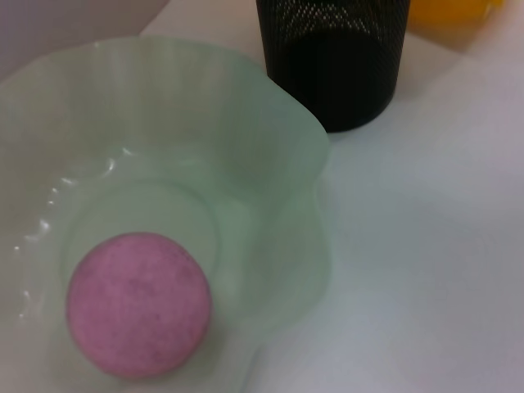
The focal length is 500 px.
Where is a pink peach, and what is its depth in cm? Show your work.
Location: (138, 304)
Edge pixels: (87, 254), (188, 356)
Apparent span = sqrt((188 - 87)^2 + (356 - 254)^2) = 144 px
Real span ≈ 6.4 cm
Distance from the camera = focal length * real span / apparent span = 500 * 6.4 / 144 = 22.2 cm
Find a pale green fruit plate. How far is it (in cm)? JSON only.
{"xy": [270, 188], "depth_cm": 26.6}
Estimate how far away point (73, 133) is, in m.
0.292
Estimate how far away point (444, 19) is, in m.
0.314
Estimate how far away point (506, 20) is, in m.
0.325
